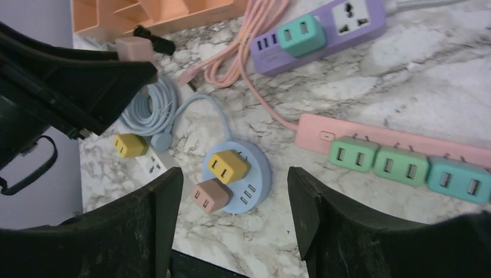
If the image were rotated a full 360 degrees, which side would the power strip @ [352, 19] be on, right or left?
=> right
A scanner reads this picture one horizontal line at a time, beginning with the bottom line. Which of the pink strip @ [321, 128] or the power strip @ [352, 19] does it reach first?
=> the pink strip
With y measured upward from the image's bottom edge, is the y of the pink strip @ [321, 128] greater than the y of the power strip @ [352, 19]?
=> no
If the image gets a direction arrow showing which way the gripper must move to reach the power strip @ [352, 19], does it point right or left?
=> right
